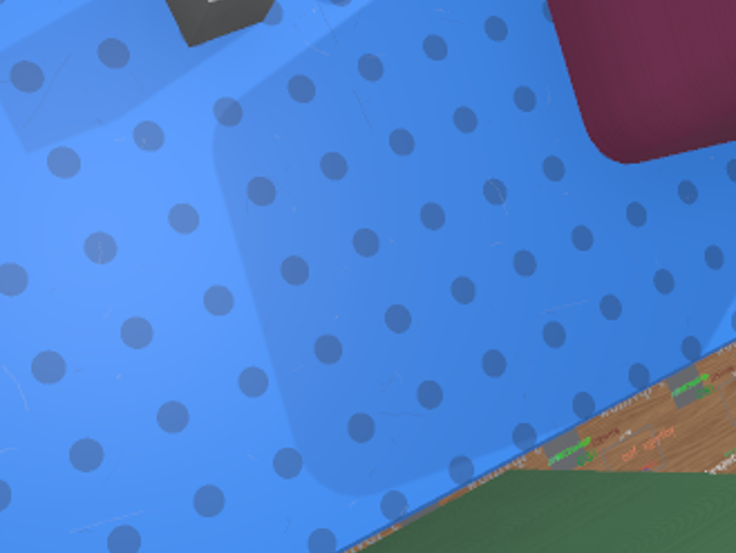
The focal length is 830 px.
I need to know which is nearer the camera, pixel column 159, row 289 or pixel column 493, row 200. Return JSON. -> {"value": "pixel column 159, row 289"}
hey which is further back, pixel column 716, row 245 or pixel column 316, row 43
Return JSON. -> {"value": "pixel column 716, row 245"}
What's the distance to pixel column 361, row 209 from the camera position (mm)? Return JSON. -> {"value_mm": 303}
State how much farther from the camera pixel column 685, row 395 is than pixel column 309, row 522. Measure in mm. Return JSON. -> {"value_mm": 1036}
